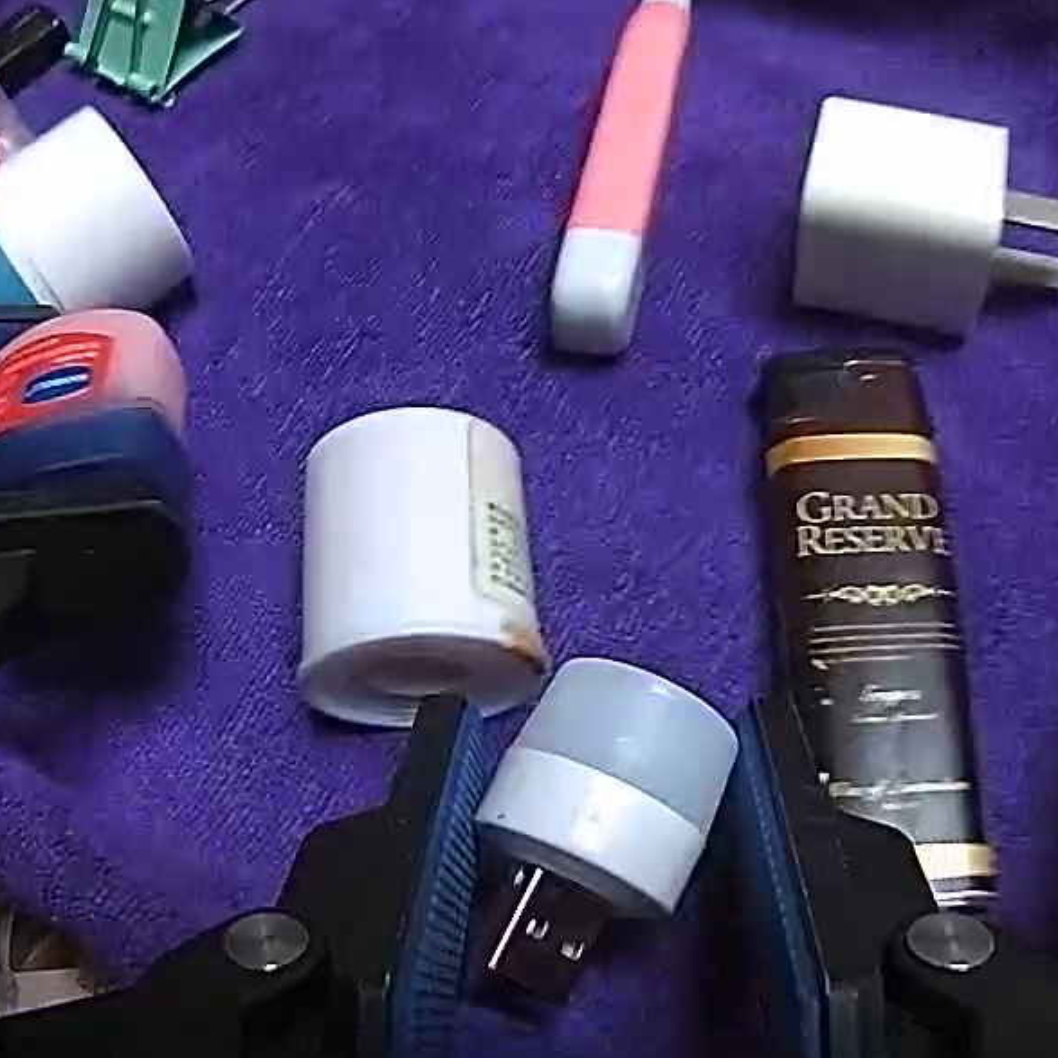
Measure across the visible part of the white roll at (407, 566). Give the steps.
Actual span ≈ 2.7 cm
Edges: (301, 582), (529, 548)
Apparent span = √((529 - 301)² + (582 - 548)²) = 231 px
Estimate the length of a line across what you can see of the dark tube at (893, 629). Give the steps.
Actual span ≈ 2.3 cm
Edges: (776, 646), (958, 621)
Apparent span = √((958 - 776)² + (646 - 621)²) = 184 px
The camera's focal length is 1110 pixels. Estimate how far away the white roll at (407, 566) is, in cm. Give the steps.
Distance from the camera = focal length × actual span / apparent span = 1110 × 2.7 / 231 = 13.0 cm
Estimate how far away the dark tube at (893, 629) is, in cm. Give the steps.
Distance from the camera = focal length × actual span / apparent span = 1110 × 2.3 / 184 = 13.9 cm
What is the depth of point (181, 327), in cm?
18.0
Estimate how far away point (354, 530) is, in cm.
12.4
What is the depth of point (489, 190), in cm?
19.0
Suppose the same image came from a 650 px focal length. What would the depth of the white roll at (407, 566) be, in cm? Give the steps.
Distance from the camera = focal length × actual span / apparent span = 650 × 2.7 / 231 = 7.6 cm
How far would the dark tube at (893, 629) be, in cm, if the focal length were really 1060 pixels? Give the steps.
Distance from the camera = focal length × actual span / apparent span = 1060 × 2.3 / 184 = 13.2 cm
